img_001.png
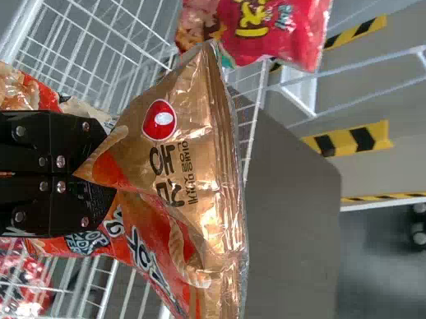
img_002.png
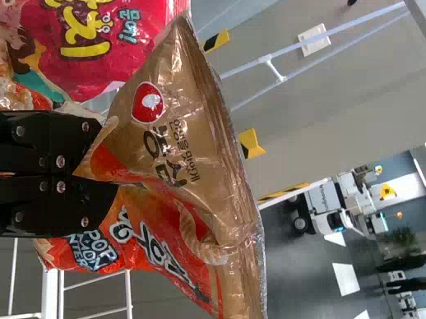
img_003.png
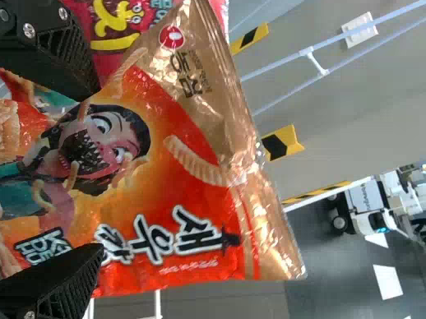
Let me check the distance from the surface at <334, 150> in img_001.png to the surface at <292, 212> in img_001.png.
28.9 in.
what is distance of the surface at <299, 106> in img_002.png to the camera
52.9 in.
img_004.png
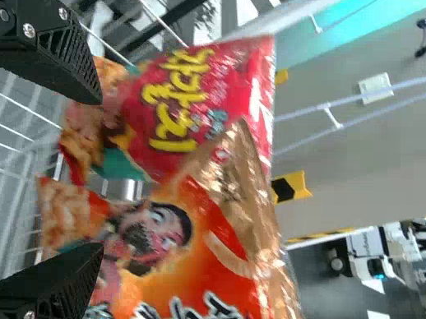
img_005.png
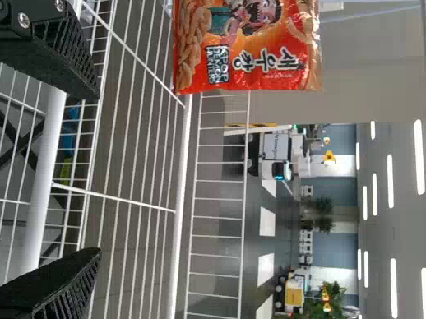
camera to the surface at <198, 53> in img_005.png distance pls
17.5 in.
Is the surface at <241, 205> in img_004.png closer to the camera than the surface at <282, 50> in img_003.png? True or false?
True.
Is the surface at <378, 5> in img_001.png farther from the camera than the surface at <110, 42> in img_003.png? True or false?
True.
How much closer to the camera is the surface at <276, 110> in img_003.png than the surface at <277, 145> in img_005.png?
116.7 in.
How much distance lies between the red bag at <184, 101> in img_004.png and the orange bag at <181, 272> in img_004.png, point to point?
5.4 in.
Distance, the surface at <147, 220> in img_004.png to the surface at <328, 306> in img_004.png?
150.5 in.
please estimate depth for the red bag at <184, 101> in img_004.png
10.8 in.
